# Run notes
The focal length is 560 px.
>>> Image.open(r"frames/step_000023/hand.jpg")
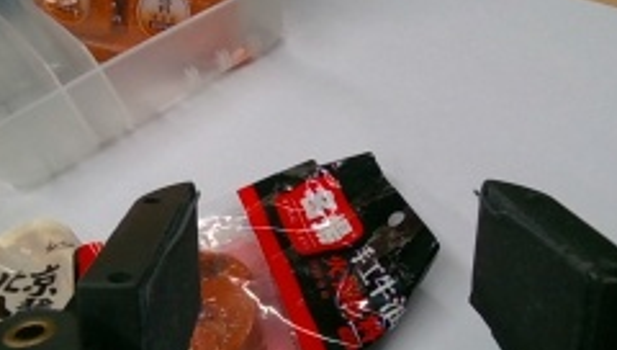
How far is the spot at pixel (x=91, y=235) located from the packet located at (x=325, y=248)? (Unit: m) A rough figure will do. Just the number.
0.13
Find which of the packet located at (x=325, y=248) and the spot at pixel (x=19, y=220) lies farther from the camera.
spot at pixel (x=19, y=220)
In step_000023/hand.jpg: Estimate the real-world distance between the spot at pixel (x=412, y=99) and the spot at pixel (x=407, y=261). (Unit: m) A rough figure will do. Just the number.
0.13
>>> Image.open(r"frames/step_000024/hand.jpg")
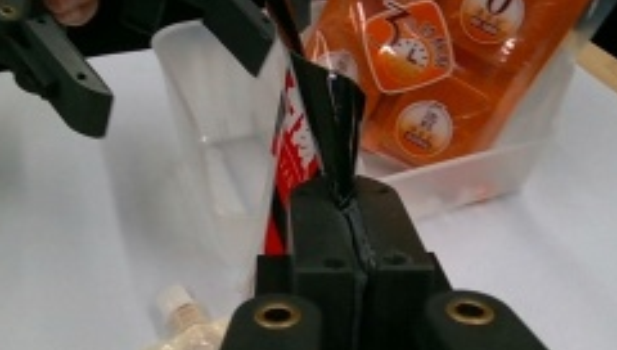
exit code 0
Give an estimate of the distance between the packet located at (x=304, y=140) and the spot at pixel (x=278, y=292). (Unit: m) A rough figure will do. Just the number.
0.06
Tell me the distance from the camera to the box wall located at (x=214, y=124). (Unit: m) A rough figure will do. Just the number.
0.40
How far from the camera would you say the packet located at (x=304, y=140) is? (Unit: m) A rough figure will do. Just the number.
0.14
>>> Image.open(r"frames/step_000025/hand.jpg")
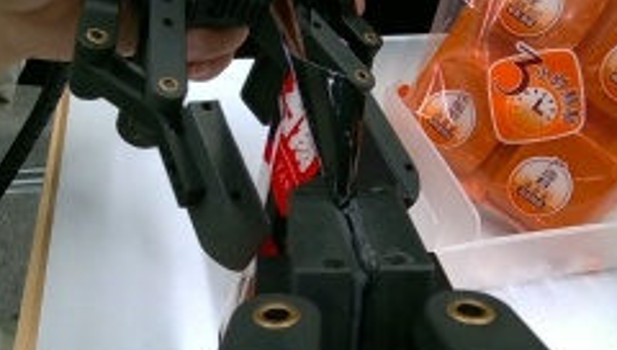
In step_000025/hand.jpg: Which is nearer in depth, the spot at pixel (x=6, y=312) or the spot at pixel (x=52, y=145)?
spot at pixel (x=52, y=145)
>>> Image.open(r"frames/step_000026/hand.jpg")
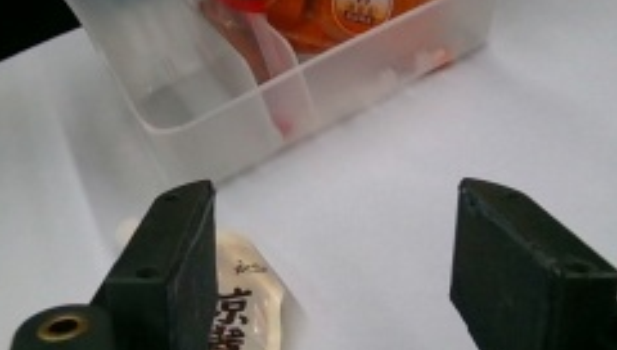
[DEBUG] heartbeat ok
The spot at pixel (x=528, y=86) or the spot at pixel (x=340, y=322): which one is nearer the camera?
spot at pixel (x=340, y=322)
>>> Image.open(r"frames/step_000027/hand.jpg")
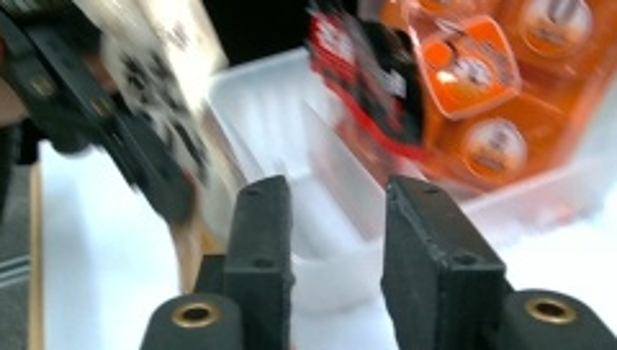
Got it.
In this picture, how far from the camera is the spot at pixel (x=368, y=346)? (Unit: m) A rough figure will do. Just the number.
0.29
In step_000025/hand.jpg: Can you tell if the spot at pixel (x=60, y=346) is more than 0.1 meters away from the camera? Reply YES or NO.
YES
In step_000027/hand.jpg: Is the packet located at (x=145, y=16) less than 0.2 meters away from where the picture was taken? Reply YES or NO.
YES
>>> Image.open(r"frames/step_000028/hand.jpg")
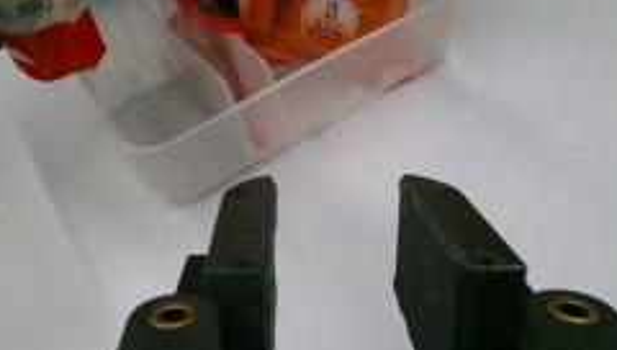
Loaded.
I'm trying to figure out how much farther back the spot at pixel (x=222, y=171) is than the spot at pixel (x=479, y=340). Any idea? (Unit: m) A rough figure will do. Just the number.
0.24
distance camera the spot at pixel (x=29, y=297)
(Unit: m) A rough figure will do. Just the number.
0.28
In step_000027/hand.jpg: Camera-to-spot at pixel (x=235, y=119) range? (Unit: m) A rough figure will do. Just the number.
0.37
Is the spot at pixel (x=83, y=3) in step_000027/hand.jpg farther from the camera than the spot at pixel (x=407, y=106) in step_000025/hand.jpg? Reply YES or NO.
NO
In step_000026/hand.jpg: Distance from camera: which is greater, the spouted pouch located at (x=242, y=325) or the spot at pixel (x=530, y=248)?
spouted pouch located at (x=242, y=325)
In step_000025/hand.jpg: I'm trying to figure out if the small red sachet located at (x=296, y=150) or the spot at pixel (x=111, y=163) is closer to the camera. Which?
small red sachet located at (x=296, y=150)
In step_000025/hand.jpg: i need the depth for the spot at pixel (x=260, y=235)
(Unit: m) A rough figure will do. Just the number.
0.14
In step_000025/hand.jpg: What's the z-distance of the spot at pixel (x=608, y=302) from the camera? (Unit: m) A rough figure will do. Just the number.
0.33
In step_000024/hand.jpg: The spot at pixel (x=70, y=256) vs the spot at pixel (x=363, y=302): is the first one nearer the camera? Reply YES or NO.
NO
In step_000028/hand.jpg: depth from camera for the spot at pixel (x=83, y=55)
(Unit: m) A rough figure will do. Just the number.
0.22
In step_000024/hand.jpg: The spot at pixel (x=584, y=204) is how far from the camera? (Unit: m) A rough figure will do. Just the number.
0.38
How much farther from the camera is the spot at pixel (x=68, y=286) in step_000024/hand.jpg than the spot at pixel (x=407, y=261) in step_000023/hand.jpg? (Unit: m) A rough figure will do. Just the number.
0.09
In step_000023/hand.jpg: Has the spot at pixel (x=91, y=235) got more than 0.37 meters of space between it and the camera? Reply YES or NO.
NO
